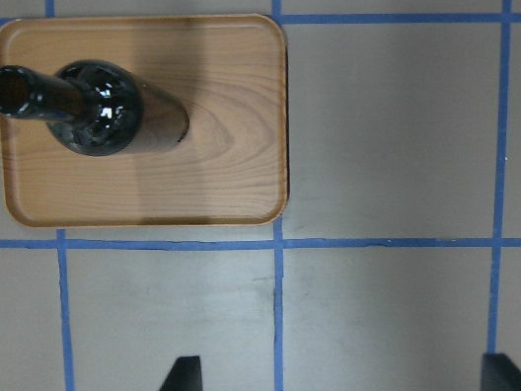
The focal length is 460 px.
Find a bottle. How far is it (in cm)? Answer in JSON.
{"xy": [97, 108], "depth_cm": 30.0}
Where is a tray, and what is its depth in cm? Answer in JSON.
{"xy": [222, 63], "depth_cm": 48.7}
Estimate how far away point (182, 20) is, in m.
0.482
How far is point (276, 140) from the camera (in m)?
0.495
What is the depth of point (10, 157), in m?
0.499
